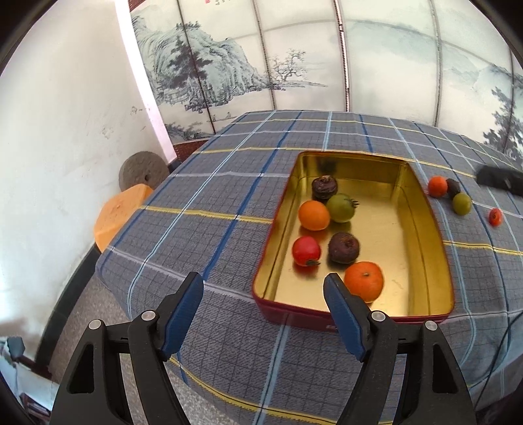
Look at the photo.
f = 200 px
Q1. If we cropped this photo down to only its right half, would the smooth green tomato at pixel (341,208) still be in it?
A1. Yes.

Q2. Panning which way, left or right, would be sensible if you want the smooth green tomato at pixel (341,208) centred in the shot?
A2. Right.

